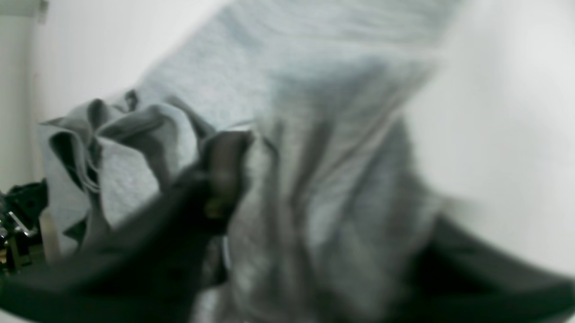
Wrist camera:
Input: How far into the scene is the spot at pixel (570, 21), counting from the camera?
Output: 9 centimeters
